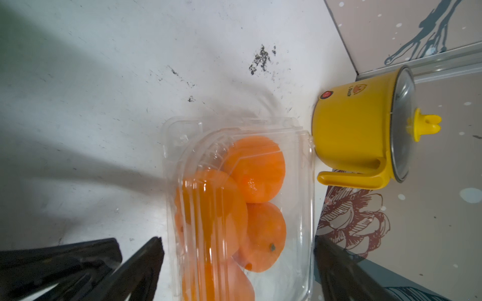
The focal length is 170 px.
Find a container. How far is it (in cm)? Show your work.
Location: (370, 123)
Opposite edges: (358, 81), (389, 180)
Size in the image = √((389 − 358)² + (180 − 81)²) = 104 px
True size ≈ 15.5 cm
Depth = focal length × true size ÷ size in the image = 170 × 15.5 ÷ 104 = 25.3 cm
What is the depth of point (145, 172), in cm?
16.0
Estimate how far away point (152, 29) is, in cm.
15.8
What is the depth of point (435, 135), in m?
0.336
